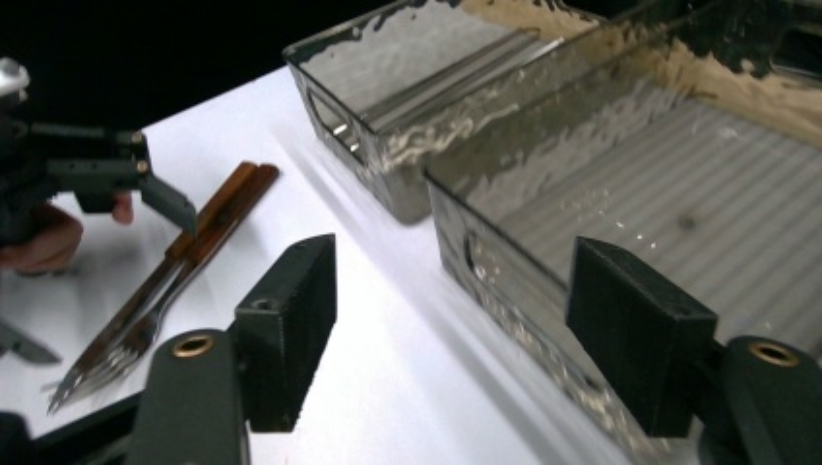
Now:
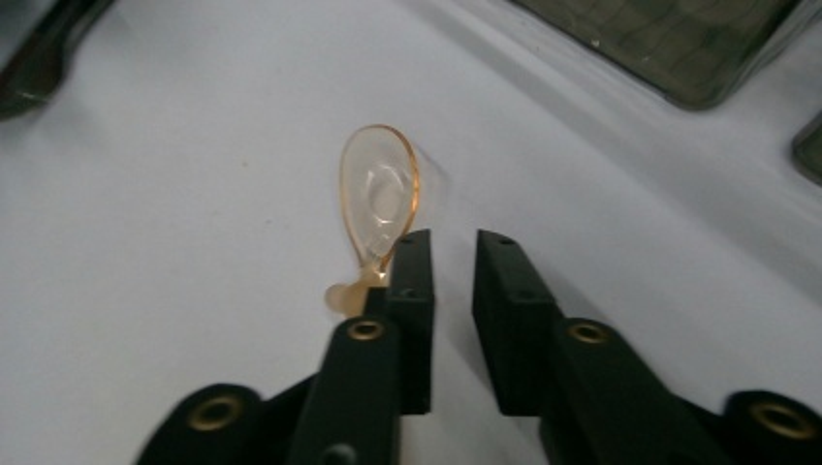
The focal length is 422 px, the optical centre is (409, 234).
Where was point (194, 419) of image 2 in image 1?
on the gripper
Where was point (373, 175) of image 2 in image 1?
out of view
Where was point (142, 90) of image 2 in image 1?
hidden
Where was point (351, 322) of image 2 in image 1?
on the gripper
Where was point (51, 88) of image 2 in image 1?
[142, 349]
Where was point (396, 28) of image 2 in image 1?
[417, 340]
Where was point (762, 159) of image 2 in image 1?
out of view
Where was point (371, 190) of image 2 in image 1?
out of view
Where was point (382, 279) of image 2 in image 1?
out of view
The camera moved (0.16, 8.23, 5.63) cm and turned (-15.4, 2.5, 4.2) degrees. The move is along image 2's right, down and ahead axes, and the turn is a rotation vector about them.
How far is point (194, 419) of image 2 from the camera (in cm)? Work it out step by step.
Match in image 1: it moves with the camera, so can't triangulate
Estimated depth ≈ 5.5 cm
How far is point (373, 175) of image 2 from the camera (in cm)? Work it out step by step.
Match in image 1: out of view, so can't triangulate
Estimated depth ≈ 14.9 cm
